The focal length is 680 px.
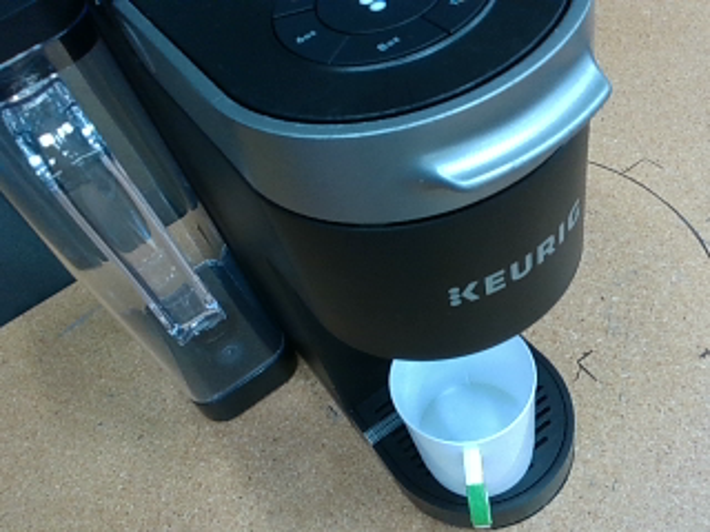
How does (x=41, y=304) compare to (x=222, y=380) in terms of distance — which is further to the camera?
(x=41, y=304)

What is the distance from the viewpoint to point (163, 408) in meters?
0.499

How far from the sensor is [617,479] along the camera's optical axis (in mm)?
400

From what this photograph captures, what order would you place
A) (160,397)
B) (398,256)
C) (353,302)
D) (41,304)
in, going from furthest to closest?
1. (41,304)
2. (160,397)
3. (353,302)
4. (398,256)

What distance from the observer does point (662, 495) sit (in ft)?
1.279

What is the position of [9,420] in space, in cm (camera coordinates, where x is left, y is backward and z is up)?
(27.2, -52.3, -11.8)

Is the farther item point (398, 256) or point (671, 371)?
point (671, 371)

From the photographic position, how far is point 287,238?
219 millimetres

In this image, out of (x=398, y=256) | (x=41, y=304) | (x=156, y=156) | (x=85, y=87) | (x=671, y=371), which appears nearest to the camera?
(x=398, y=256)

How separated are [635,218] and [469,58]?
0.384 meters

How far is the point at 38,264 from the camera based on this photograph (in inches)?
22.93

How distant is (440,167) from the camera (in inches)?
6.64

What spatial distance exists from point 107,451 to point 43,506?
0.176 feet

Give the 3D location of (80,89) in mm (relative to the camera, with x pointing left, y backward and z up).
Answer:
(119, -285, 73)

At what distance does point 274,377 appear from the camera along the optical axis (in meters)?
0.477

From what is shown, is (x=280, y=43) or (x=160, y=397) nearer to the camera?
(x=280, y=43)

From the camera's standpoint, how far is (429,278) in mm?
210

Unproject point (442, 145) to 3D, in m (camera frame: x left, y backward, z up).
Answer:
(-0.019, -0.166, 0.030)

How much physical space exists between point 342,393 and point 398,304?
20.6 cm

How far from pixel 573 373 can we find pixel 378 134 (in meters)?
0.329

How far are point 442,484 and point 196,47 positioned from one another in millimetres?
280

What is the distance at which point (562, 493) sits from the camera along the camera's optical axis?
0.402 m

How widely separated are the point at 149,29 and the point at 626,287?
14.68 inches
